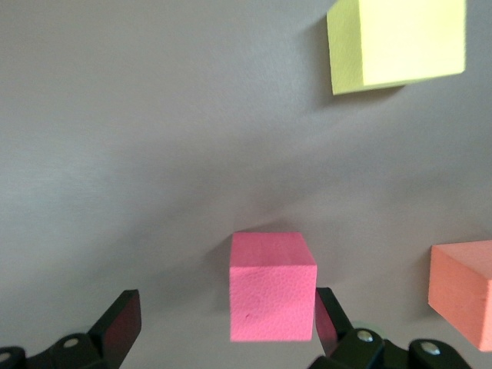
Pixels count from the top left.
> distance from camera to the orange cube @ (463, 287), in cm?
It's about 23.4 centimetres away.
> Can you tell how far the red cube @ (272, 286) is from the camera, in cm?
I'd say 20.9 centimetres.
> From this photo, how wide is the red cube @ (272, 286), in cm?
I'd say 6.1 centimetres.
